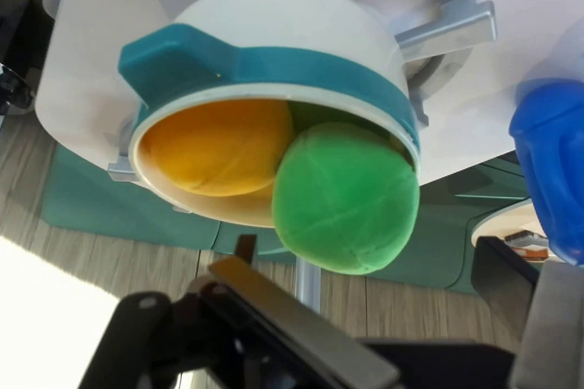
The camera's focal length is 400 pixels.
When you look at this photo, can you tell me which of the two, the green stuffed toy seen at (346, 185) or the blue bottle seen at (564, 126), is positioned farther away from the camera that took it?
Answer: The blue bottle
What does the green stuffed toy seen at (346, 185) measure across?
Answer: 5.7 centimeters
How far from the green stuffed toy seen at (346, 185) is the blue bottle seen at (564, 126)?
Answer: 14.6 centimeters
